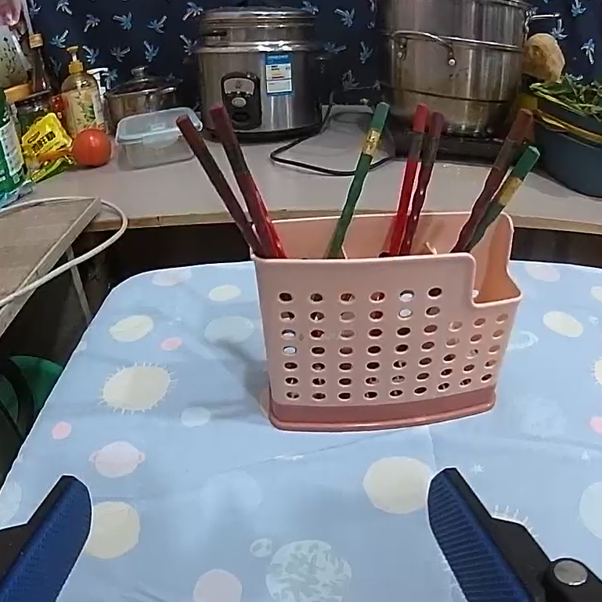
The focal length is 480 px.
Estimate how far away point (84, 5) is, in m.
0.912
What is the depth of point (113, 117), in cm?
96.1
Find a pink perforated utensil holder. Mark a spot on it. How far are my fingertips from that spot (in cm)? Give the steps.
Where the fingertips would meet: at (255, 467), depth ≈ 13.1 cm
Pink perforated utensil holder: at (369, 340), depth ≈ 31.1 cm
Forward = object depth − fingertip depth = 31.1 − 13.1 = 18.0 cm
Right of the fingertips ≈ 7.5 cm
Down from the fingertips ≈ -3.6 cm
Straight-line distance = √(forward² + right² + down²) = √(18.0² + 7.5² + (-3.6)²) = 19.8 cm
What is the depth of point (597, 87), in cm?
54.0
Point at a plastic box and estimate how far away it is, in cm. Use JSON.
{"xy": [147, 139], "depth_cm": 74.5}
